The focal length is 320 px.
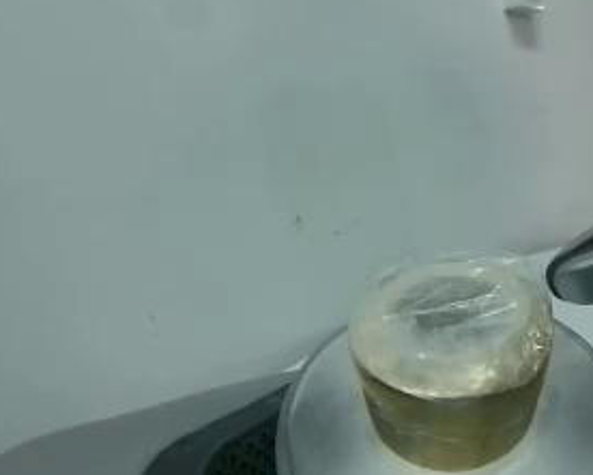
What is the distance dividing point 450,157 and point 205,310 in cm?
48.1

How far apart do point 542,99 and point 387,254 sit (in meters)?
0.515

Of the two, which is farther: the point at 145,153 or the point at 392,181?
the point at 392,181

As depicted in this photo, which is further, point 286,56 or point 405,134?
point 405,134

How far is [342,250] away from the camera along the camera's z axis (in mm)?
535

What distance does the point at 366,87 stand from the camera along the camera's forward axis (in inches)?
18.47

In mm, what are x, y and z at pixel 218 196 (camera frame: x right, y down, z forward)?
(-108, -54, 471)

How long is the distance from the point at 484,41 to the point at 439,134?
21.8cm

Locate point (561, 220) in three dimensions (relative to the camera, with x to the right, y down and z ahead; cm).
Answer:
(68.9, -3.8, 66.0)

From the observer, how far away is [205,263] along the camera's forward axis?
490 millimetres

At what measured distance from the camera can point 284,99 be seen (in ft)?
1.487

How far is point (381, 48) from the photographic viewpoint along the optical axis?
1.495 feet

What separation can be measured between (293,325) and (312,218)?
17.9 cm

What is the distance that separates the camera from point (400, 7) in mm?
439

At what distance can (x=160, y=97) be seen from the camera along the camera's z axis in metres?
0.420

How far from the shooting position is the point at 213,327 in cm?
51.7

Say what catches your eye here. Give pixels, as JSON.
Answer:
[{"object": "small container", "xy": [452, 368]}]
